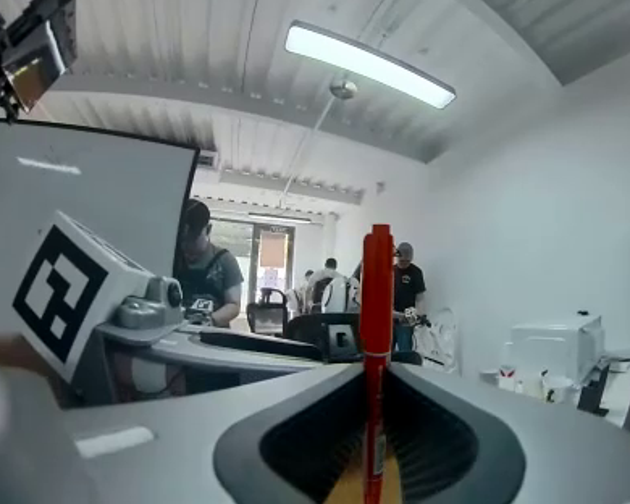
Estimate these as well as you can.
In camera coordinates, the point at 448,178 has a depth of 2.25 metres.
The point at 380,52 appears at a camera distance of 1.13 metres.
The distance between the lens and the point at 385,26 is 1.23 metres.
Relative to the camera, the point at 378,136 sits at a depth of 2.51 metres.
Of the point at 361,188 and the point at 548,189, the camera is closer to the point at 548,189.
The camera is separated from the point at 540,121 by 1.22 metres.
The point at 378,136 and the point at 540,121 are 1.65 metres apart.
